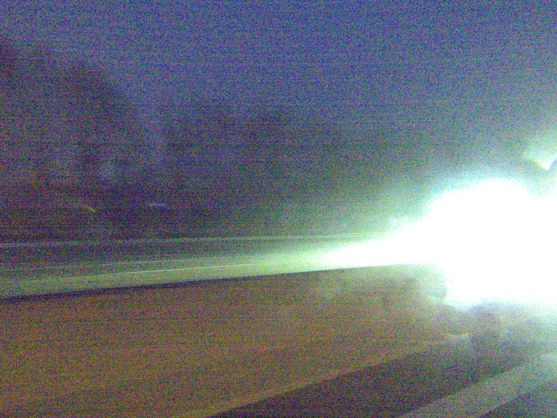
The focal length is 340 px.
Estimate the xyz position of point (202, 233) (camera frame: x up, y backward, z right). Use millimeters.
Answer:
(-2250, -33055, -7359)

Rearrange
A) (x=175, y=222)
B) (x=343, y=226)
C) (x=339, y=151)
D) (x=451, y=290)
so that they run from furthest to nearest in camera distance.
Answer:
1. (x=339, y=151)
2. (x=343, y=226)
3. (x=175, y=222)
4. (x=451, y=290)

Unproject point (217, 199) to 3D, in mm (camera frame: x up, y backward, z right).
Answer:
(1124, -39565, -7098)

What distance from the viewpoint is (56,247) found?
24309 millimetres

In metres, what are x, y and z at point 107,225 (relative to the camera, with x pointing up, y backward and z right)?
(-1.37, -29.23, -14.79)

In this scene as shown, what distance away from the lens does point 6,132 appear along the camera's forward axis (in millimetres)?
35046

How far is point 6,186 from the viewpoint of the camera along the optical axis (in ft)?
97.0

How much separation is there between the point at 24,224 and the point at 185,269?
67.8 feet

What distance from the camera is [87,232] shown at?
91.5ft

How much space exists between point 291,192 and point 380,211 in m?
13.2

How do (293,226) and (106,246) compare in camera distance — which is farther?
(293,226)

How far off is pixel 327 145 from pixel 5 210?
126ft

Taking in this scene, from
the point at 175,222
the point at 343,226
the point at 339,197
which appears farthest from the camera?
the point at 339,197

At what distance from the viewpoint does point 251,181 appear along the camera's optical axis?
40593mm

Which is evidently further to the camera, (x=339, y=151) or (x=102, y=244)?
(x=339, y=151)

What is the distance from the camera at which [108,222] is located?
29854 mm

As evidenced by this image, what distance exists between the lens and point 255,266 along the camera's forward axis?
43.8ft

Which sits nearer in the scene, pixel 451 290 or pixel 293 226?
pixel 451 290

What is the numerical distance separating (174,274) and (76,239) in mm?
17540

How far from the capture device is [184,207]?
36011 millimetres

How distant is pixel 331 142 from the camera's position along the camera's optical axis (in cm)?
5064

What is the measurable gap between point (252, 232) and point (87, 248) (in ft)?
52.9

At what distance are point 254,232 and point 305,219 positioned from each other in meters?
8.33
